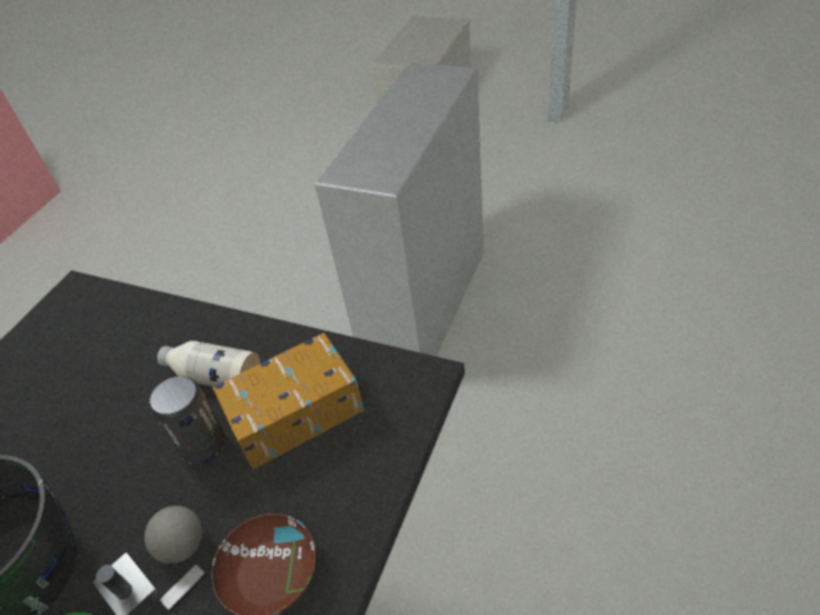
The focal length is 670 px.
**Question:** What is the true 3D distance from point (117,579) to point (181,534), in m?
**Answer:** 0.080

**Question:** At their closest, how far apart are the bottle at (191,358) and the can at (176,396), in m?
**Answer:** 0.051

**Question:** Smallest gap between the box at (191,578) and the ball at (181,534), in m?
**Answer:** 0.012

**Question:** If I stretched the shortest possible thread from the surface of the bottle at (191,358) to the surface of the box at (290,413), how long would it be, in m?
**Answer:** 0.010

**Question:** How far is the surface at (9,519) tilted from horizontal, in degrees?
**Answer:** 74

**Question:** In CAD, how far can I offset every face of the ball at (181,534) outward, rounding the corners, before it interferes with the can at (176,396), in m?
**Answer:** 0.081

